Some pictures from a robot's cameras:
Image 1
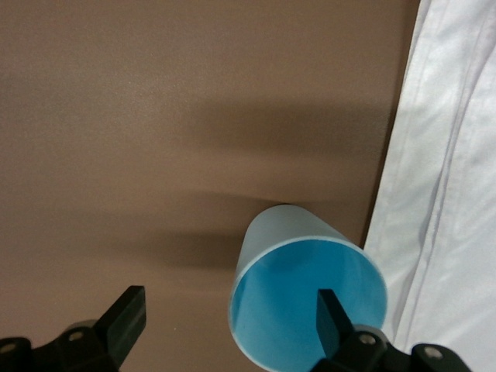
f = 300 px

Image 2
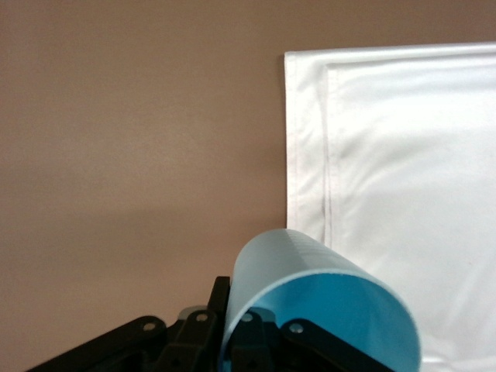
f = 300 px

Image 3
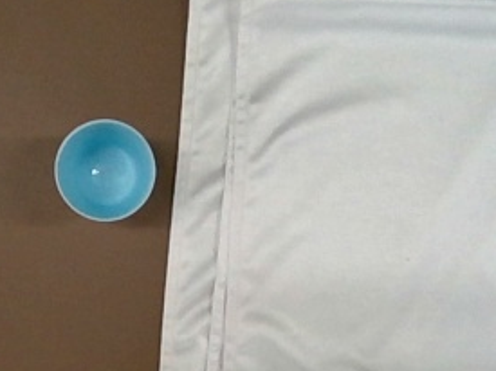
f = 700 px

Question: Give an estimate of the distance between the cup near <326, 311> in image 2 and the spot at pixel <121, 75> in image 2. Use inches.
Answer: 12.1 inches

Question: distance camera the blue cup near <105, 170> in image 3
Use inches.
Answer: 23.7 inches

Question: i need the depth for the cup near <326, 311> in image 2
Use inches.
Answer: 7.1 inches

